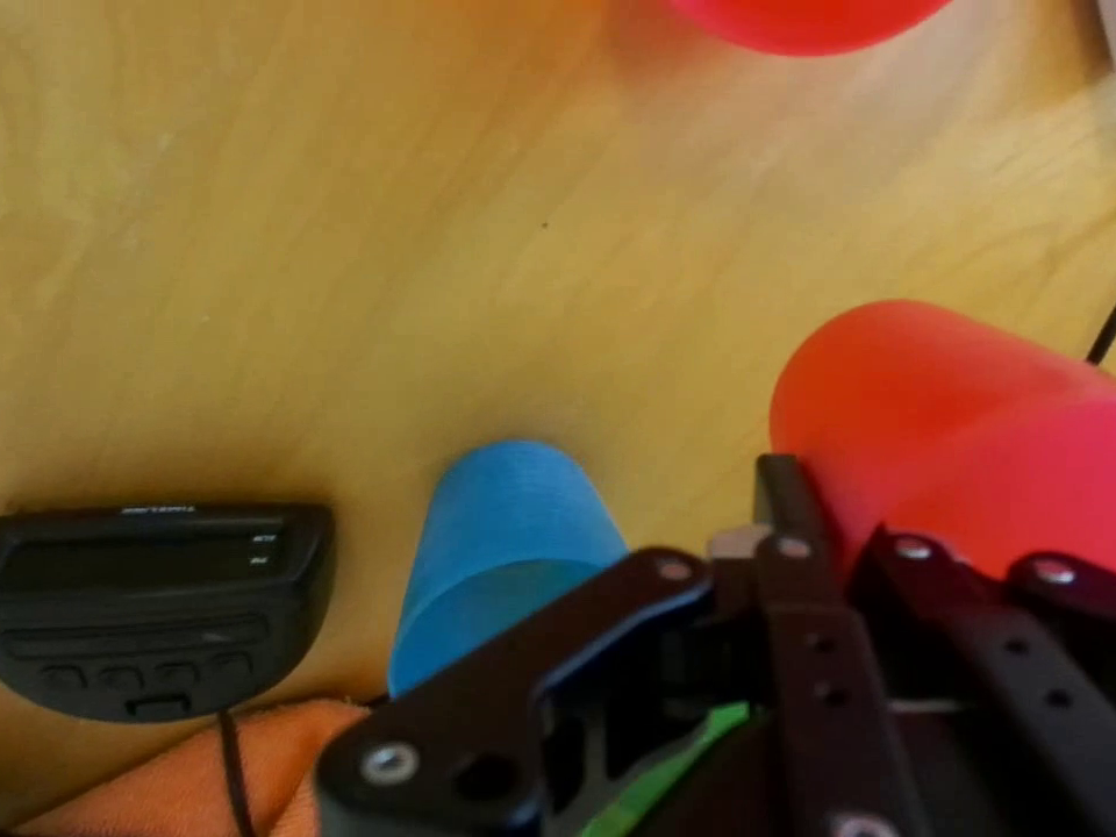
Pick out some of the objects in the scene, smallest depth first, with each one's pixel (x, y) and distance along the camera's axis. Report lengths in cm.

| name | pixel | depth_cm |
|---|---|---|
| blue plastic cup | [510, 528] | 23.2 |
| orange cloth | [181, 792] | 32.0 |
| black cable | [233, 763] | 32.1 |

